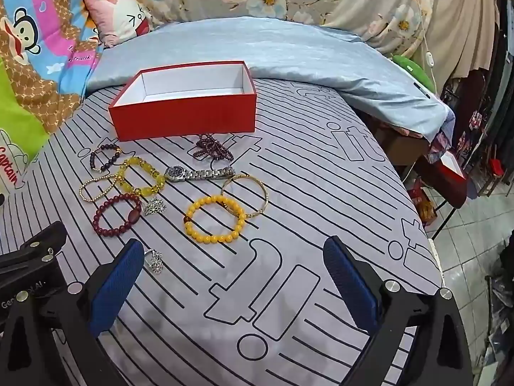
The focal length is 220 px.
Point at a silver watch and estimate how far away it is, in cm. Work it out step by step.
Position in the image: (174, 173)
Edges: (164, 173), (234, 173)
Size in the image = 234 - 164 = 70 px
Physical size ≈ 9.0 cm
Distance = focal length * physical size / size in the image = 220 * 9.0 / 70 = 28.3 cm
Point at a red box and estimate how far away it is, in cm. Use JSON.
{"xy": [212, 97], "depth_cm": 29.4}
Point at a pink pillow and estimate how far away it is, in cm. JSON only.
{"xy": [119, 16], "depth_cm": 73.4}
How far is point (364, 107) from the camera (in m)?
0.503
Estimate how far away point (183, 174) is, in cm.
27.6
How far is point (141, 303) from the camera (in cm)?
16.9
